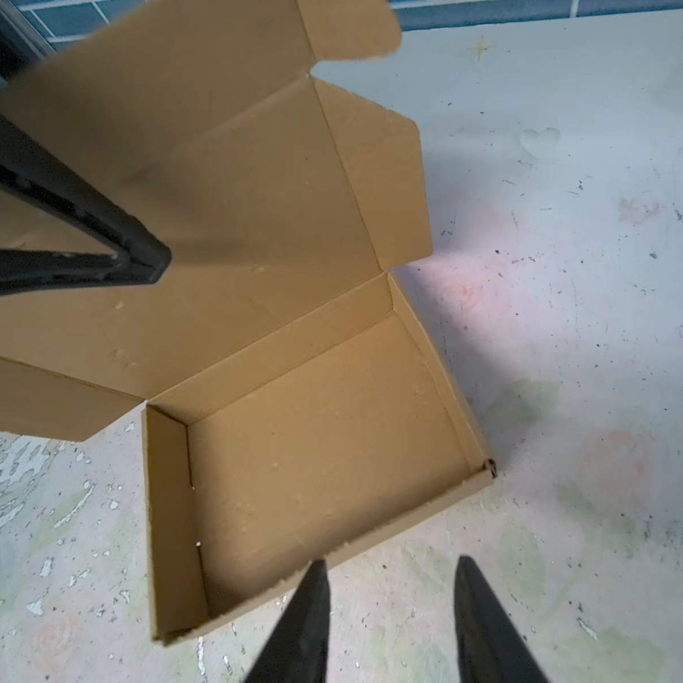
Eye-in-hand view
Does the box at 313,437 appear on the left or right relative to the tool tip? left
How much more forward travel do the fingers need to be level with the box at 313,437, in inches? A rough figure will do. 6
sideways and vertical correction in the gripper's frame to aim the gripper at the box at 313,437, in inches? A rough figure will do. left: 2, down: 3
